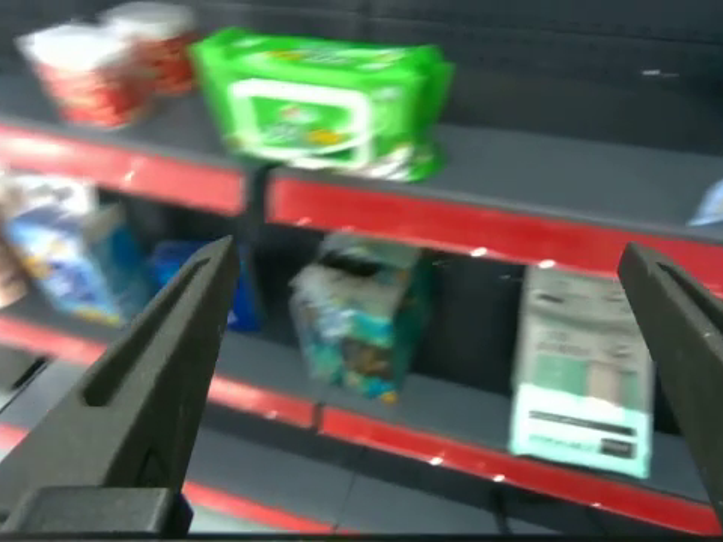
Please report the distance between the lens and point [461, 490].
Around 964 mm
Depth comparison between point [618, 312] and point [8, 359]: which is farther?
Point [8, 359]
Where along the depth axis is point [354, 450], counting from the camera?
Around 1036 mm
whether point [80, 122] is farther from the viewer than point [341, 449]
No
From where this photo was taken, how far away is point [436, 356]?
Around 781 mm
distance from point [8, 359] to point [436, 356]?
Around 1310 mm
